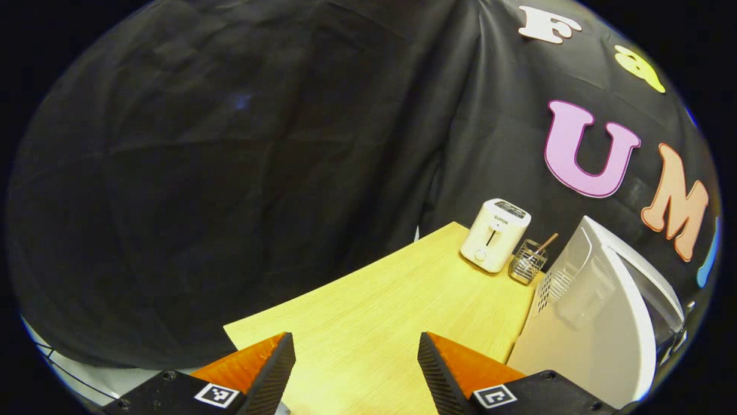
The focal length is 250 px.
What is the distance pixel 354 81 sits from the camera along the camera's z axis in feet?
1.489

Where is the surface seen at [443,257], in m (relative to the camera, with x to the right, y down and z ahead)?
(0.178, 0.130, 0.534)

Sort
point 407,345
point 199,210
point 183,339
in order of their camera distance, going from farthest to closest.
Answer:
point 183,339 > point 199,210 > point 407,345

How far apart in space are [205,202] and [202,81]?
0.233 meters

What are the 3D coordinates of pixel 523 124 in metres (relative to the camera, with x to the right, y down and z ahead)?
(0.489, -0.317, 0.611)

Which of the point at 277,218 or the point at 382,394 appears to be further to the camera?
the point at 277,218

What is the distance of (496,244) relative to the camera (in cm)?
48.0

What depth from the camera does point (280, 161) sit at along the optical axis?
422mm

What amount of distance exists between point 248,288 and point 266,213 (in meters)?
0.215

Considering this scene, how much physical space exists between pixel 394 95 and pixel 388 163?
214 mm

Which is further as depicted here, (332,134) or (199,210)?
(332,134)

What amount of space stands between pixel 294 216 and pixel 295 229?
0.125ft

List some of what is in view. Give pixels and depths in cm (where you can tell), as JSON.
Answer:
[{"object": "microwave", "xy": [600, 312]}, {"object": "white toaster", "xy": [495, 235], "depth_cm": 47.8}, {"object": "wooden table", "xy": [366, 320], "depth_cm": 31.4}]

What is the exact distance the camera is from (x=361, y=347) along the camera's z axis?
10.43 inches

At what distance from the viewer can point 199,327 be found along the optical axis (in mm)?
414

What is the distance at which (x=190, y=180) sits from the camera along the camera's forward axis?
308mm

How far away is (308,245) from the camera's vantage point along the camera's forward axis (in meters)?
0.556

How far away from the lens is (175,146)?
26.8 cm
